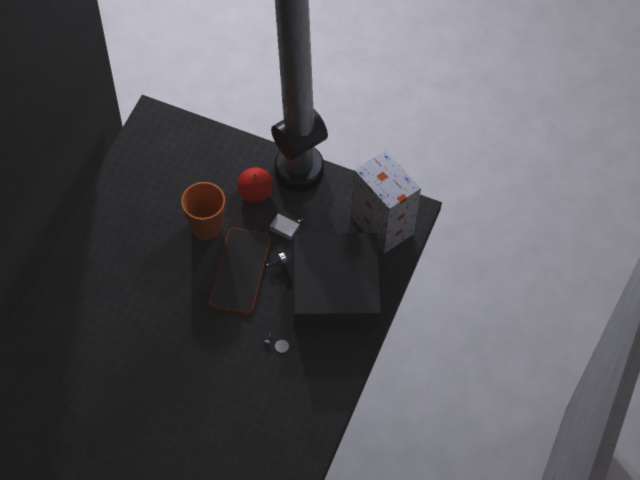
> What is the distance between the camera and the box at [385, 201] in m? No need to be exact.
About 2.2 m.
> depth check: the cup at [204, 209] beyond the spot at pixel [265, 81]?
No.
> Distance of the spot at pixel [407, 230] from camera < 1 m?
No.
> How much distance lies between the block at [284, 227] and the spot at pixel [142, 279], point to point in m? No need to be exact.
About 0.3 m.
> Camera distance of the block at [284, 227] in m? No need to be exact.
About 2.3 m.
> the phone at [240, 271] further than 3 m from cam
No.
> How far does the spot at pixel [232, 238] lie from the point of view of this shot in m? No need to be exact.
About 2.3 m.
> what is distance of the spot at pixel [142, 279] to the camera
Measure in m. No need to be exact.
About 2.3 m.
